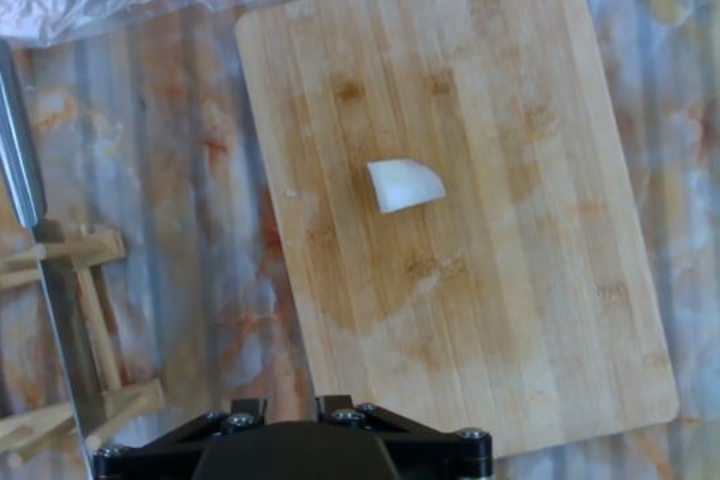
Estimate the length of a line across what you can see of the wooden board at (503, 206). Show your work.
Physical size ≈ 23.0 cm
Edges: (286, 255), (627, 179)
Size in pixels = sqrt((627 - 286)^2 + (255 - 179)^2) = 349 px
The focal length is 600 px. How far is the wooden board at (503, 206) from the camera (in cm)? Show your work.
Distance = focal length * physical size / size in pixels = 600 * 23.0 / 349 = 39.5 cm
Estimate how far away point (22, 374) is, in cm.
43.7
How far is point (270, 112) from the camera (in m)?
0.410
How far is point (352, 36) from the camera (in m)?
0.405
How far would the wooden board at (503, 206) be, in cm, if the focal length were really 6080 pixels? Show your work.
Distance = focal length * physical size / size in pixels = 6080 * 23.0 / 349 = 400.7 cm
